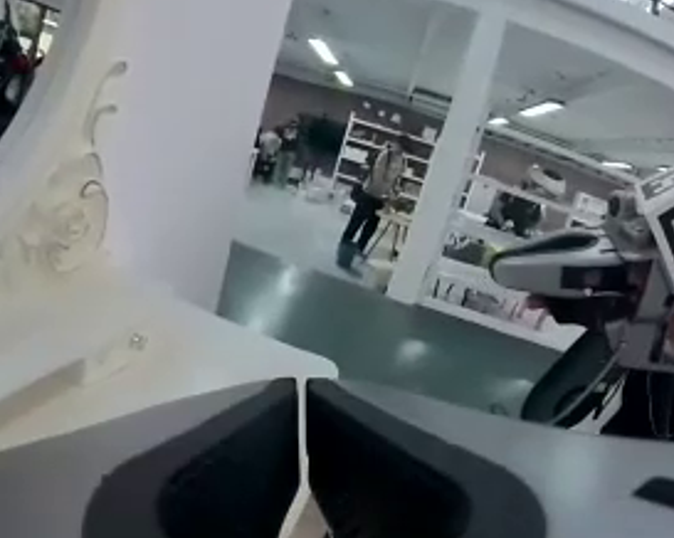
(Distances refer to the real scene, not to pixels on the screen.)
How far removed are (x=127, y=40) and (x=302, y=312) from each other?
2365mm

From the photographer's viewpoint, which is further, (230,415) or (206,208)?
(206,208)

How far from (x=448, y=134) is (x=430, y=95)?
5.242 ft

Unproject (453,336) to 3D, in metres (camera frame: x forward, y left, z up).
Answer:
(3.001, -0.933, -0.561)

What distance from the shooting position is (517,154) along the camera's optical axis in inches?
148.84

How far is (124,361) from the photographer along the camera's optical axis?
1.552ft

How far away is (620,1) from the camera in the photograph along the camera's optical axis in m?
2.16

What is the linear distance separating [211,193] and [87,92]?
558 mm

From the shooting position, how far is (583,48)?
92.59 inches

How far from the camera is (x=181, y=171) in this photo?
2.304 feet

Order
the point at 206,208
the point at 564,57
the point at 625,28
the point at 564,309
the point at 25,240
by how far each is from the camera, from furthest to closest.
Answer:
the point at 564,57
the point at 625,28
the point at 206,208
the point at 25,240
the point at 564,309

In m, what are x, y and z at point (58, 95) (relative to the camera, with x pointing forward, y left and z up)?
(0.328, 0.321, 0.190)

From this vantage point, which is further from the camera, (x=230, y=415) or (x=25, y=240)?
(x=25, y=240)

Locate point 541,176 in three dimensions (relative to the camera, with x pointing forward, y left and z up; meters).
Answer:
(2.860, -1.726, 0.720)

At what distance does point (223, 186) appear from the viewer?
3.236 feet

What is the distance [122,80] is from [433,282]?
10.495 ft

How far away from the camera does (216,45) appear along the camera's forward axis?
63.3 cm

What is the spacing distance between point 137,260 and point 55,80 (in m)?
0.39

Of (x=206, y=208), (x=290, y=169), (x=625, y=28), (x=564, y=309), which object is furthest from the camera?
(x=290, y=169)

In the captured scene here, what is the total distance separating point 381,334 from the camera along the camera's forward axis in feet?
8.91

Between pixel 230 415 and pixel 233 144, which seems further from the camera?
pixel 233 144

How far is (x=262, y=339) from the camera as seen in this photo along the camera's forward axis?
26.48 inches

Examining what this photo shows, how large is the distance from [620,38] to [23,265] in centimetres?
379.1
